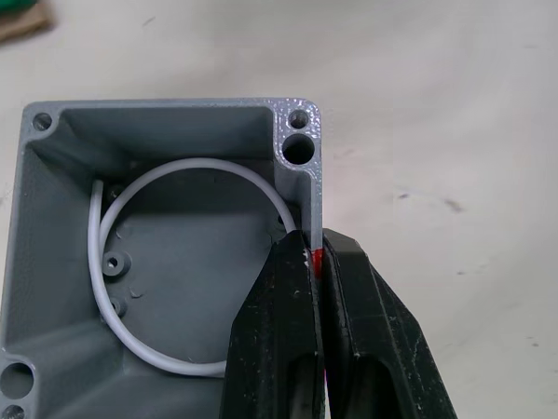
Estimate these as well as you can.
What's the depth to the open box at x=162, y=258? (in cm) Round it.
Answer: ~11 cm.
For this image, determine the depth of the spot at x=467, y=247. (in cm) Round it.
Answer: ~12 cm.
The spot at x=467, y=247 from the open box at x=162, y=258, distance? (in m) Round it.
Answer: ~0.10 m.
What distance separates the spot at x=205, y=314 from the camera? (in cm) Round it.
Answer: ~11 cm.
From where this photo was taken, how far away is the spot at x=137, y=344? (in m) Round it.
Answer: ~0.11 m.
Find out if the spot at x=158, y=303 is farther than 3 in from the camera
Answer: Yes.
